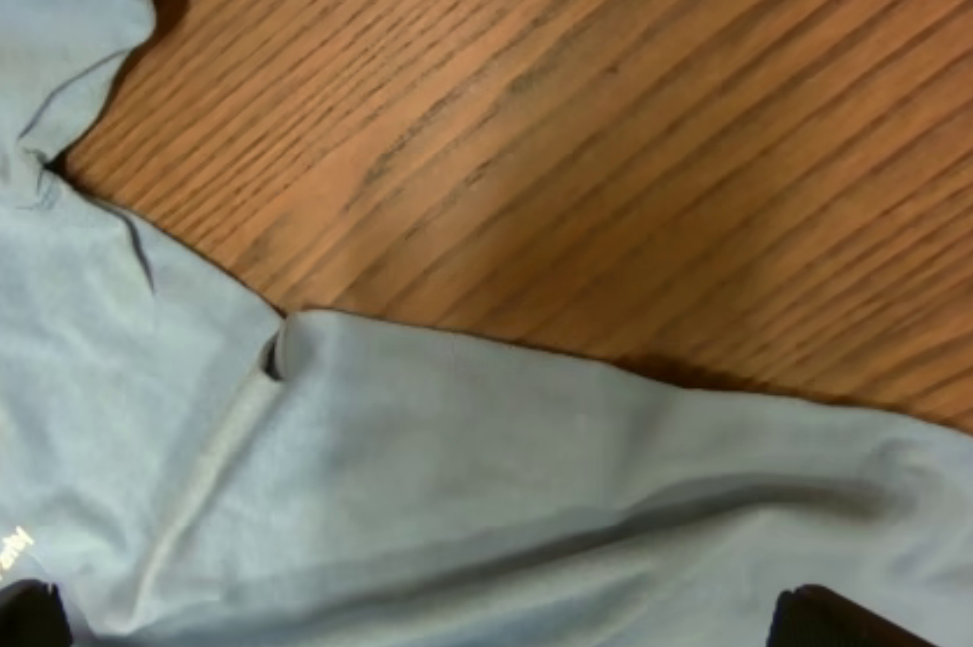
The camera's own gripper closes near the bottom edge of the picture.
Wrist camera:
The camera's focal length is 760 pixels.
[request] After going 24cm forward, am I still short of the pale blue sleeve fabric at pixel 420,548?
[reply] No
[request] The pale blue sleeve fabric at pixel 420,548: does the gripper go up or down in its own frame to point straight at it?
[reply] Down
